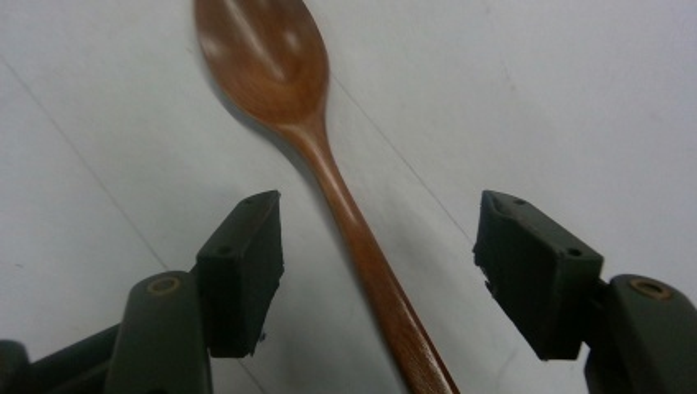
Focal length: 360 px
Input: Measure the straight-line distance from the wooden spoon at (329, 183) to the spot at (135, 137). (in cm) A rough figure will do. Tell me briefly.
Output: Looks like 7 centimeters.
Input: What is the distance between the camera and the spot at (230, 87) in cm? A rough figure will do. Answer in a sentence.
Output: The camera is 13 centimeters from the spot at (230, 87).
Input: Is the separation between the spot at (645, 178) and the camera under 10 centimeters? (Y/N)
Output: N
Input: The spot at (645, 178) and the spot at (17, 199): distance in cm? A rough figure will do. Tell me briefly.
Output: Close to 25 centimeters.
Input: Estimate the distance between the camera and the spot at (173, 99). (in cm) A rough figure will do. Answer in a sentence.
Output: It's about 14 centimeters away.
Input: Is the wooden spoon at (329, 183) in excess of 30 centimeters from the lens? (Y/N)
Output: N
